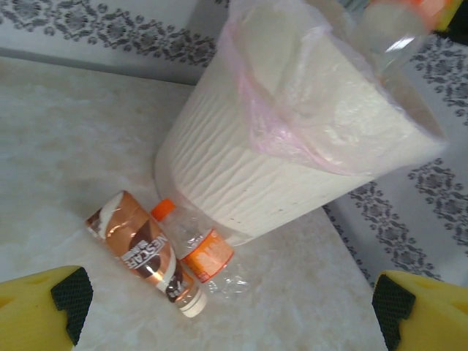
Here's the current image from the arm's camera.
- Is the orange-labelled bottle at [199, 248] situated farther than 10cm from the tips of the gripper's fingers, straight-line?
- Yes
- Is the brown-labelled bottle at [143, 252] located left or right of the gripper in the camera view?
- Left
